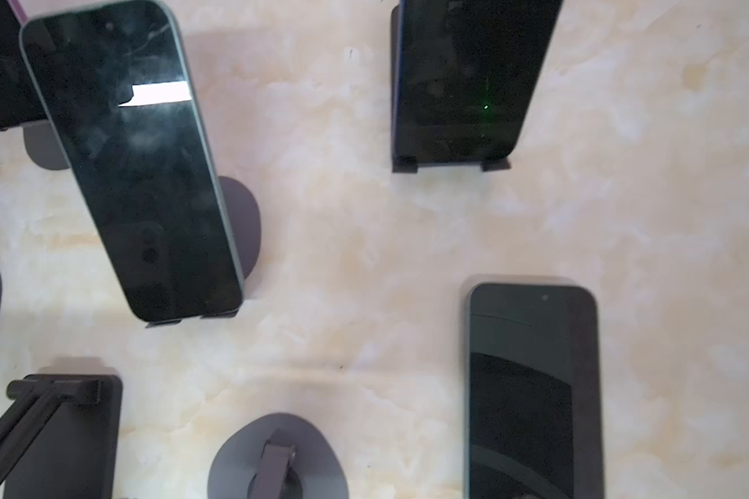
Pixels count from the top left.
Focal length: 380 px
[request] Pushed sideways the short way to the frame's border, which border does the phone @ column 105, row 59 hit, right or left?
[reply] left
[request] Sorting detections by x descending, would the stand @ column 59, row 478 come after or before an object sitting exactly at the image centre?
[reply] after
